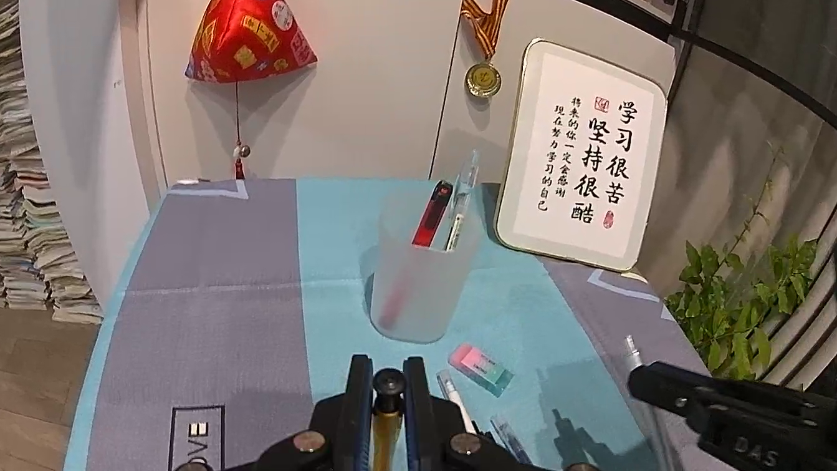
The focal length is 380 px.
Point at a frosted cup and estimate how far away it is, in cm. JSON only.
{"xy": [416, 282], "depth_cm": 25.4}
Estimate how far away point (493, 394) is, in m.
0.270
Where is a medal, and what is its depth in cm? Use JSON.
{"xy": [482, 76], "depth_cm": 58.9}
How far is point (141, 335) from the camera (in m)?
0.257
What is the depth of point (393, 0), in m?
0.492
